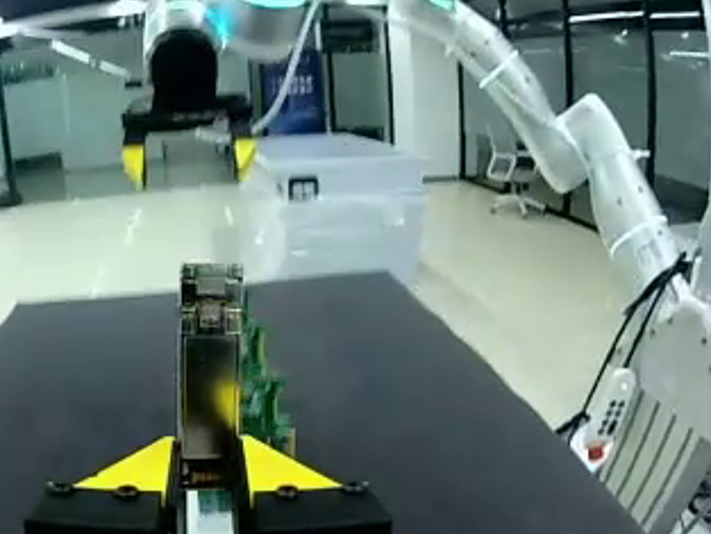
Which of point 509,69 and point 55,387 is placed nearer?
point 55,387

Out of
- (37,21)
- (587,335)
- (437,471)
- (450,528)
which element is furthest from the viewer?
(37,21)

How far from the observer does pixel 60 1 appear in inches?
160.32

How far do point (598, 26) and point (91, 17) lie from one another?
5.545 metres

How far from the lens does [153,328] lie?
2.169 feet

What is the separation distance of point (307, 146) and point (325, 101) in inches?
97.54

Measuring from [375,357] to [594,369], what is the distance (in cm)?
188.7

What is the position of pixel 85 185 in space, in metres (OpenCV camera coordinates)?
(-3.099, -0.977, 4.863)

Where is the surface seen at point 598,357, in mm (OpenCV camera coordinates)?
(1253, 437, 2161)

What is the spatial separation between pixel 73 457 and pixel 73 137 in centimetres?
564.8

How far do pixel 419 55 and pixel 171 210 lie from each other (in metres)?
3.382

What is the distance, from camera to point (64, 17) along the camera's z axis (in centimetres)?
431.9

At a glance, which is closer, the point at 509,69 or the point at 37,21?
the point at 509,69

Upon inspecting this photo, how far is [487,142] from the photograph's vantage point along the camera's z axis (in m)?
5.566

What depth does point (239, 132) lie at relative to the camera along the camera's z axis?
483 millimetres

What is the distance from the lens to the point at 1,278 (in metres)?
2.763

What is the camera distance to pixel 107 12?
14.783 ft

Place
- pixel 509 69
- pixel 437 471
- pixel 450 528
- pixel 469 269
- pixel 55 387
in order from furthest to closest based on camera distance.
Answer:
pixel 469 269, pixel 509 69, pixel 55 387, pixel 437 471, pixel 450 528

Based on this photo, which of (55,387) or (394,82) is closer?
(55,387)

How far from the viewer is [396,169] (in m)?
2.668

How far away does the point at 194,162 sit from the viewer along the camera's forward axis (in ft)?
17.807

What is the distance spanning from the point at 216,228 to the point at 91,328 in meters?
3.460

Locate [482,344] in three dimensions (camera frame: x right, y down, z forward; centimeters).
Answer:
(64.3, 37.2, 230.0)
